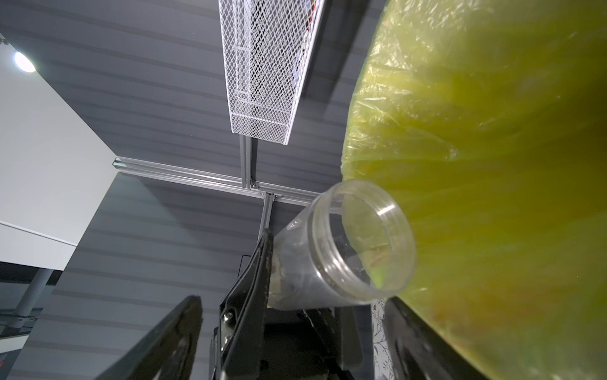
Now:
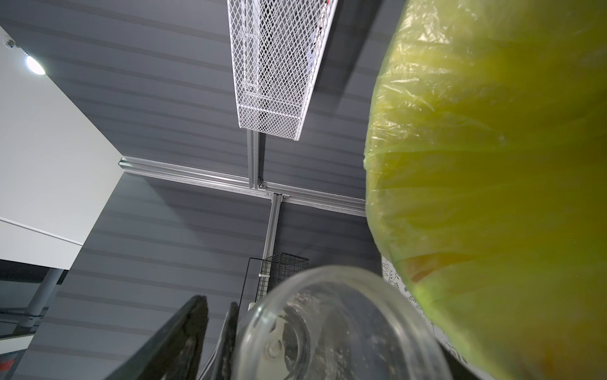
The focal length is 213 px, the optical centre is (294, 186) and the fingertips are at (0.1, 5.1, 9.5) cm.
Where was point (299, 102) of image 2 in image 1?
[288, 109]
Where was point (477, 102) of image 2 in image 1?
[433, 119]
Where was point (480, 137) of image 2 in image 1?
[435, 148]
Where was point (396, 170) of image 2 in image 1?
[366, 175]
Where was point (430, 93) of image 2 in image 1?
[396, 110]
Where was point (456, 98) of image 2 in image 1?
[416, 114]
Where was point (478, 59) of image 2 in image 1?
[433, 83]
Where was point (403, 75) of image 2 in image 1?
[374, 93]
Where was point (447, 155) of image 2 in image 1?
[409, 164]
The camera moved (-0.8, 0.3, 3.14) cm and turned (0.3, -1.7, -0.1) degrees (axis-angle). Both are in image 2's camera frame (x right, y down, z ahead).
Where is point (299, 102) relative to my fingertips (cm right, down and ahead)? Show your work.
Match in image 1: (288, 109)
Lens distortion: small
Without the rotation = (288, 109) rotated by (-0.3, 1.7, 0.1) degrees = (294, 110)
Disparity in y = 110 - 102 = 8 px, too small to triangulate
Depth by eye ≈ 30.0 cm
Right of the camera ≈ 0.8 cm
Down from the camera ≈ -11.0 cm
From the fingertips = (right, down, depth) - fingertips = (0.8, -11.0, 30.0) - (0.1, 5.1, 9.5) = (0.7, -16.1, 20.5) cm
Would closing now pinch that exact spot? no
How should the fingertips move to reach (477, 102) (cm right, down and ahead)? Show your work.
Match in image 1: (433, 119)
Lens distortion: small
Without the rotation = (433, 119) rotated by (-0.3, 1.7, 0.1) degrees = (442, 119)
Disparity in x = 442 - 477 = -35 px
Pixels from centre = 442 - 294 = 148 px
Depth = (focal length · move right - pixels from centre · move ahead) / disparity = (213 · (-0.8) - 148 · 3.14) / (-35) = (-170.4 - 464.72) / (-35) = -635.12 / (-35) = 18.1 cm
Right of the camera ≈ 15.7 cm
Down from the camera ≈ -6.7 cm
From the fingertips = (right, down, depth) - fingertips = (15.7, -6.7, 18.1) - (0.1, 5.1, 9.5) = (15.6, -11.8, 8.6) cm
Would closing now pinch that exact spot? no
